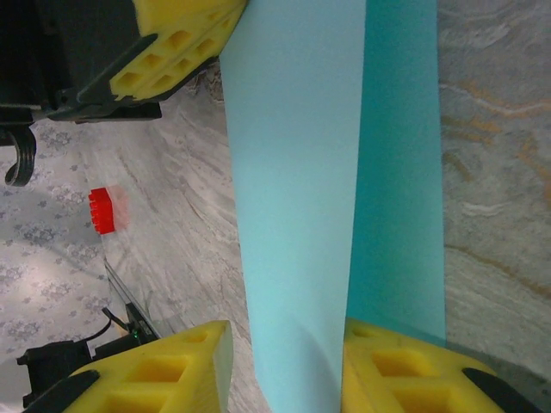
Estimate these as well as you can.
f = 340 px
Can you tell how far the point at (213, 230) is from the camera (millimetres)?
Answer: Maybe 200mm.
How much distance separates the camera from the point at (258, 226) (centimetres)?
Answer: About 15.0cm from the camera.
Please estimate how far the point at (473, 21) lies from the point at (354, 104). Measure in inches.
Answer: roughly 1.3in
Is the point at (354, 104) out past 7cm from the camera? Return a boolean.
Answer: True
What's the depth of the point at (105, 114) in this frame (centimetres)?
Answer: Its depth is about 13.8cm.
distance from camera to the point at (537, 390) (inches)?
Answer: Maybe 2.9in.
